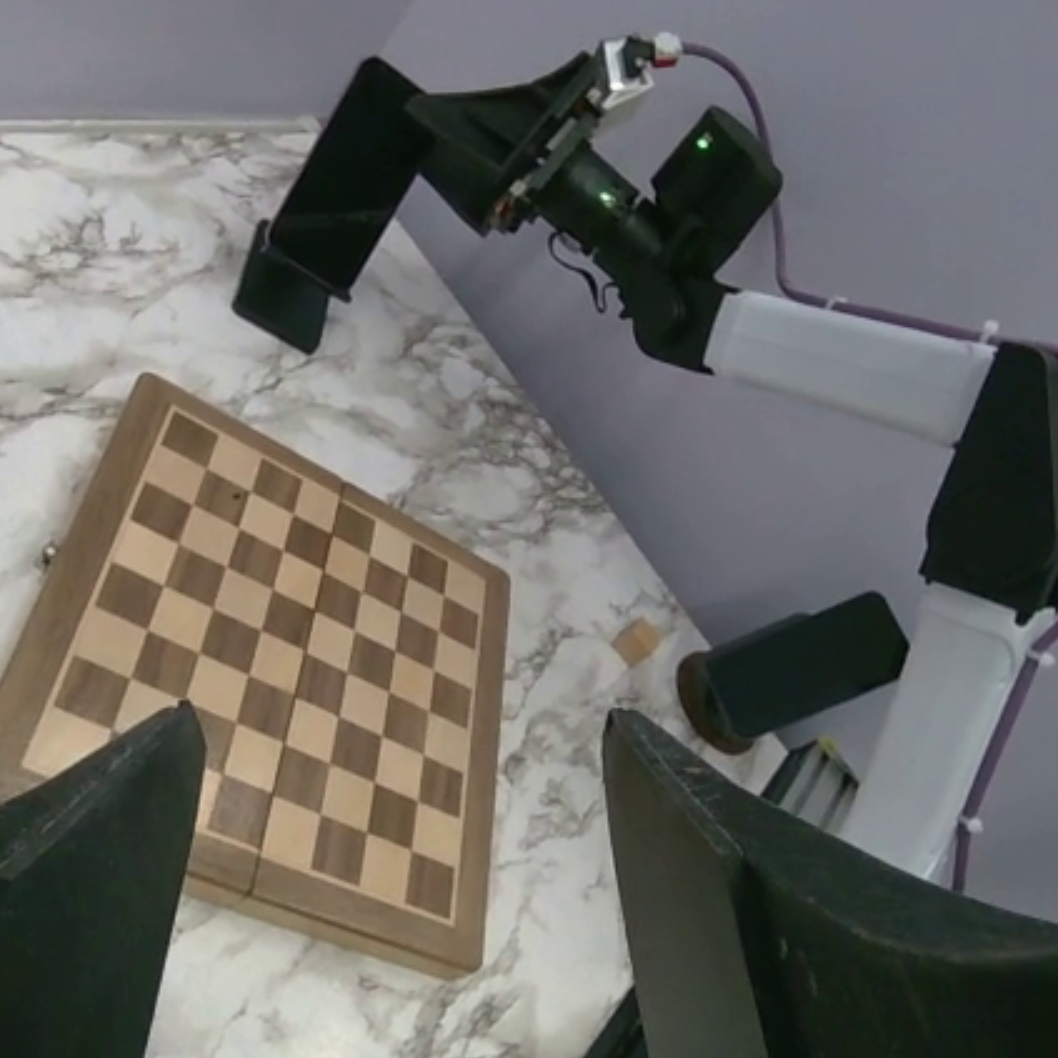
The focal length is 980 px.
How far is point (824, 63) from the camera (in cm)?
70.3
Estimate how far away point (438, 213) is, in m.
0.904
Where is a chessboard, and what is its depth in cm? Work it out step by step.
Position in the image: (226, 579)
Endpoints: (44, 587), (496, 756)
Size in pixels = sqrt((496 - 44)^2 + (756 - 587)^2) = 483 px
Physical size ≈ 28.4 cm
Depth = focal length * physical size / size in pixels = 980 * 28.4 / 483 = 57.6 cm
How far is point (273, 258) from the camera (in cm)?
73.4
